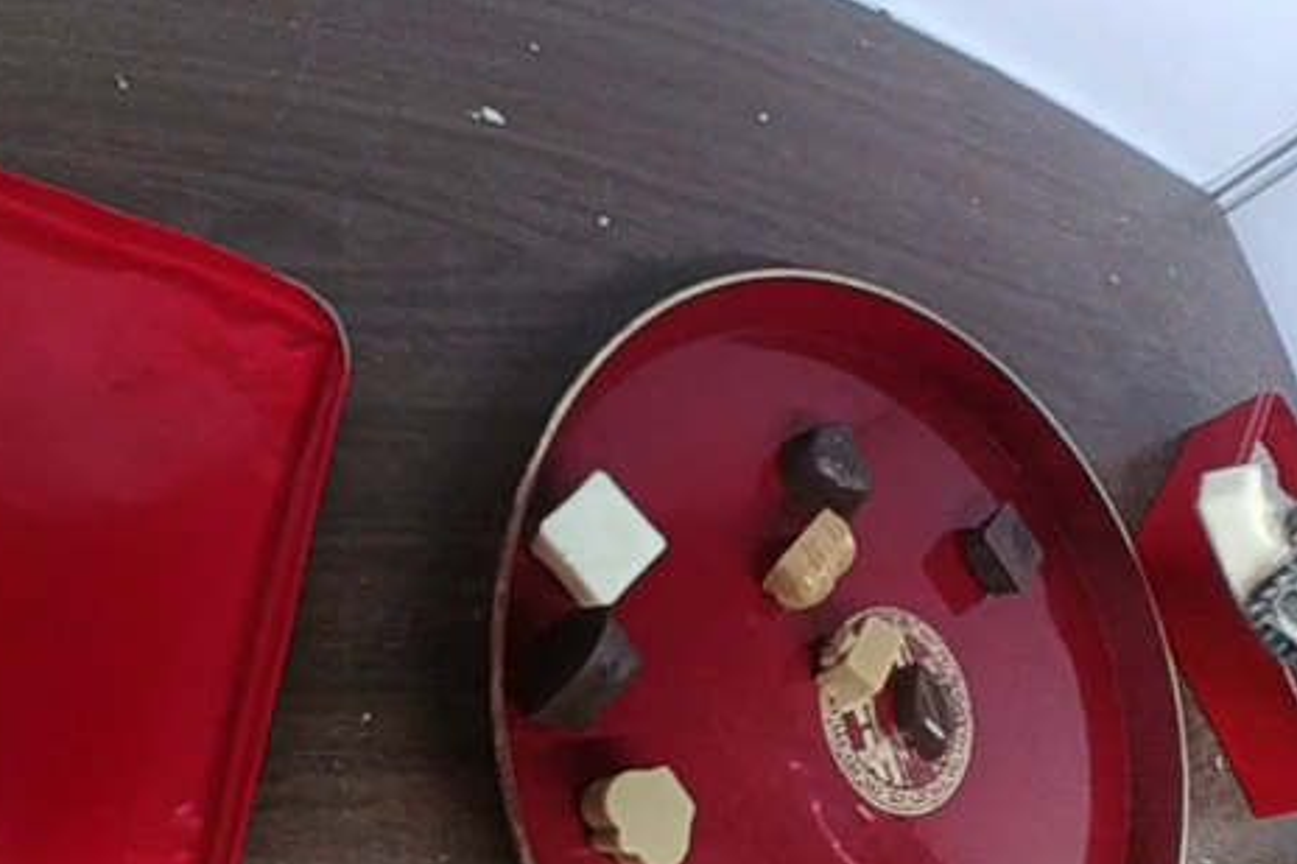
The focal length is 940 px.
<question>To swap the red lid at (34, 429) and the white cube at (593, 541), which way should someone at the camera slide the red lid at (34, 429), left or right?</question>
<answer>right</answer>
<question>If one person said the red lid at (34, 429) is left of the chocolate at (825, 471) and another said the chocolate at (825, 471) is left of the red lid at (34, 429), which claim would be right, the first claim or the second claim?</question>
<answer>the first claim</answer>
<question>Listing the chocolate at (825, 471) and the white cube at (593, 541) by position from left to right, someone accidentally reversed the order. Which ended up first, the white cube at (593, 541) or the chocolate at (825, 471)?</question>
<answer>the chocolate</answer>
